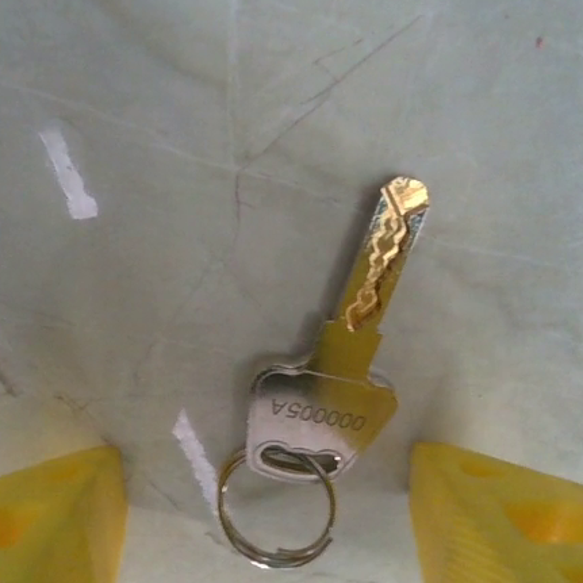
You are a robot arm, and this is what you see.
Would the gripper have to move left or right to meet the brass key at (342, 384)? My answer: right.
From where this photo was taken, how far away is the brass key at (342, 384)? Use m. Close to 0.082m.
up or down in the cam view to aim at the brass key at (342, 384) Up, as the camera sees it.
